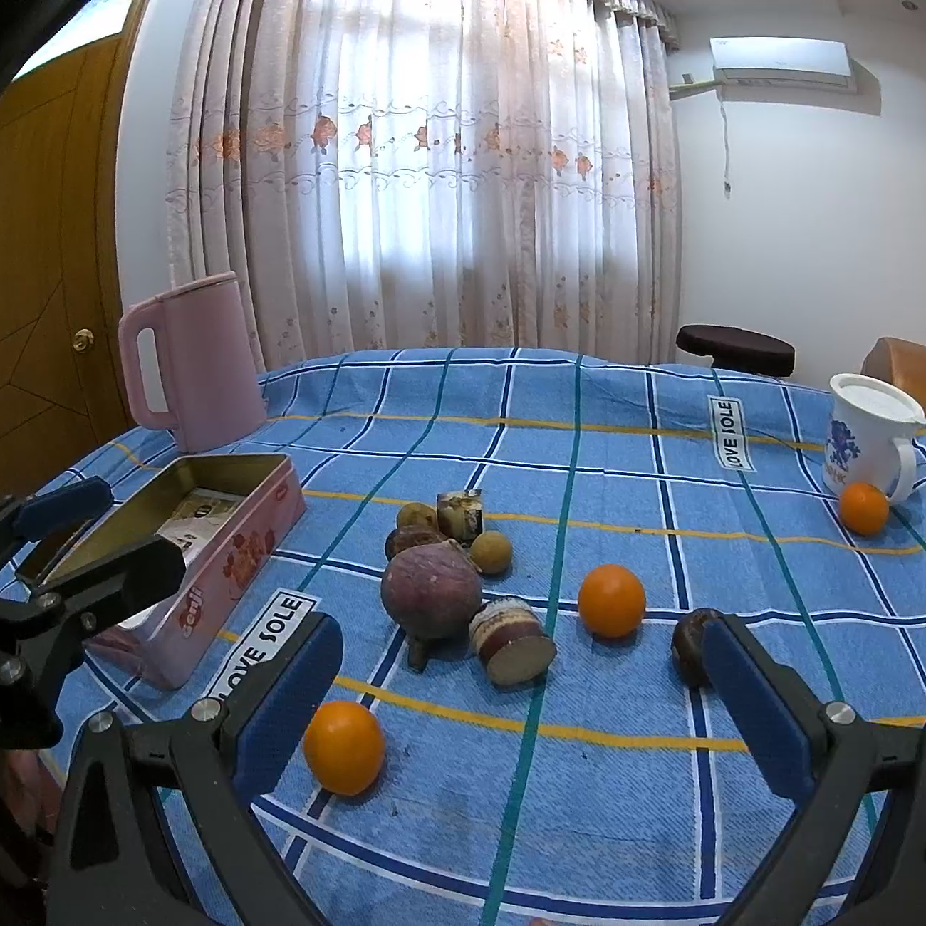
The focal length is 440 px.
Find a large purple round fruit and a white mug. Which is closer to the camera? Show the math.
Large purple round fruit: pixel (431, 590), depth ≈ 19.5 cm
White mug: pixel (869, 442), depth ≈ 27.9 cm
Compare the depths: 19.5 < 27.9
Closer: large purple round fruit
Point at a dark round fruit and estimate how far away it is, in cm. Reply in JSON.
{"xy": [689, 640], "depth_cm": 18.7}
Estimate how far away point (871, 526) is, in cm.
26.6
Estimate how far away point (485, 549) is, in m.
0.26
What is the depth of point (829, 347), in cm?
185.1
